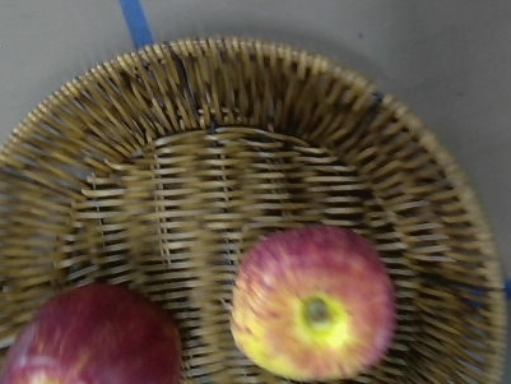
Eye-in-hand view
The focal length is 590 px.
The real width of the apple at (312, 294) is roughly 0.061 m.
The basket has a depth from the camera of 0.258 m.
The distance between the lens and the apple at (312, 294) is 0.214 m.
